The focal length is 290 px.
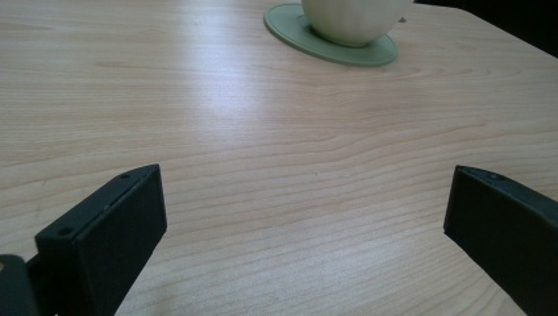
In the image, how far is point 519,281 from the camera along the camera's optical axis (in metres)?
0.066

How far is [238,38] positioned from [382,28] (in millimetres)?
141

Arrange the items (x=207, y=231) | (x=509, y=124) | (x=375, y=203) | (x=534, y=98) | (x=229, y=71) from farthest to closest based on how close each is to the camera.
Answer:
(x=534, y=98)
(x=509, y=124)
(x=229, y=71)
(x=375, y=203)
(x=207, y=231)

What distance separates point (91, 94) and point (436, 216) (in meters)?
0.222

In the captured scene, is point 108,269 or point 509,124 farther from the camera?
point 509,124

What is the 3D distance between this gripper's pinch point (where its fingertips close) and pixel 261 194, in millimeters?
43

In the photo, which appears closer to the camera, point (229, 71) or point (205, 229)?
point (205, 229)

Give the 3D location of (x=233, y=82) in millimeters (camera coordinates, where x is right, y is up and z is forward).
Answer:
(-35, 58, 219)

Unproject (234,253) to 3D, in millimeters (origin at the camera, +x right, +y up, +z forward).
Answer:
(-19, -42, 125)

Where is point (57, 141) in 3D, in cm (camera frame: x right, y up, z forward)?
(-11.6, 0.9, 14.8)

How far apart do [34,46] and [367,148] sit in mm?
245

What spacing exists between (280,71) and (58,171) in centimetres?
17.3

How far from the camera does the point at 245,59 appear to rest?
24.8 cm

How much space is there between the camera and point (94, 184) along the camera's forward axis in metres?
0.135

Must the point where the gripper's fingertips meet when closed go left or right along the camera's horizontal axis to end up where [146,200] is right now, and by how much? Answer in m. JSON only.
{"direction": "left", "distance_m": 0.047}

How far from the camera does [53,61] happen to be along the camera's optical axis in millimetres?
194

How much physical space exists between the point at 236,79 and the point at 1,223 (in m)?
0.160

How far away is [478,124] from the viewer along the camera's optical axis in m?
0.251

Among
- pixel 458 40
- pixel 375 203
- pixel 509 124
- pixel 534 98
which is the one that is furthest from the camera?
pixel 458 40

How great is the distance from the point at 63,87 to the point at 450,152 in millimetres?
269

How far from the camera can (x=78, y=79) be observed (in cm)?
18.6

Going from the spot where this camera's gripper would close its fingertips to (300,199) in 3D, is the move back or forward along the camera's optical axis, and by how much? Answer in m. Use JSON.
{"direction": "forward", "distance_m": 0.040}

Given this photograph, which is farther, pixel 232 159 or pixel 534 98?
pixel 534 98

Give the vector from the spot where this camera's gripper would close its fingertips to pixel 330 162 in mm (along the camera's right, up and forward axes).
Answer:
(23, 5, 64)

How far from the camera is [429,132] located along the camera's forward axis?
226 millimetres

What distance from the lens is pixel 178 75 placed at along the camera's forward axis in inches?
8.32

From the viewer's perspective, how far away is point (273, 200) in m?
0.149
